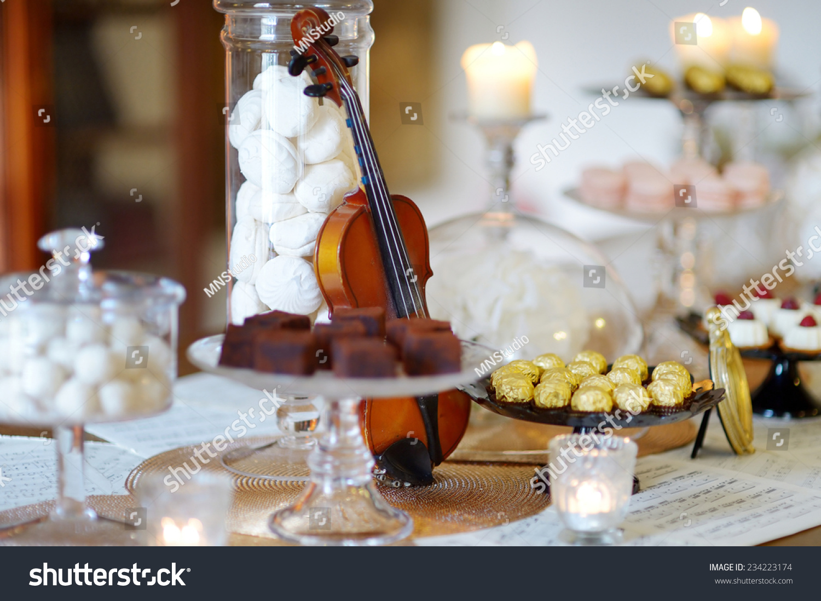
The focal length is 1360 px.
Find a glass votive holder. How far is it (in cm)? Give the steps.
Location: (591, 485)
Edge pixels: (590, 434), (592, 544)
Size in the image = √((592 - 590)² + (544 - 434)²) = 110 px
Real size ≈ 8.7 cm
Distance from the camera = focal length × real size / size in the image = 1360 × 8.7 / 110 = 107.6 cm
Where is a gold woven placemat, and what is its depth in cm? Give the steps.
Location: (425, 503)
Edge pixels: (126, 484), (546, 500)
Size in the image = √((546 - 126)² + (500 - 484)²) = 420 px
Real size ≈ 36.6 cm
Distance from the camera = focal length × real size / size in the image = 1360 × 36.6 / 420 = 118.5 cm
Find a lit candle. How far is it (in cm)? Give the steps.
Location: (499, 80)
Edge pixels: (496, 118), (502, 44)
Size in the image = √((502 - 496)² + (118 - 44)²) = 74 px
Real size ≈ 8.2 cm
Distance from the camera = focal length × real size / size in the image = 1360 × 8.2 / 74 = 150.7 cm
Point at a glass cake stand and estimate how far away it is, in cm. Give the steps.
Location: (341, 448)
Edge pixels: (318, 372), (368, 544)
Size in the image = √((368 - 318)² + (544 - 372)²) = 179 px
Real size ≈ 14.2 cm
Distance from the camera = focal length × real size / size in the image = 1360 × 14.2 / 179 = 107.9 cm
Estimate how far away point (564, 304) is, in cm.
145.1
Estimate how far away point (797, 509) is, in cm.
116.9
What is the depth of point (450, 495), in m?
1.192
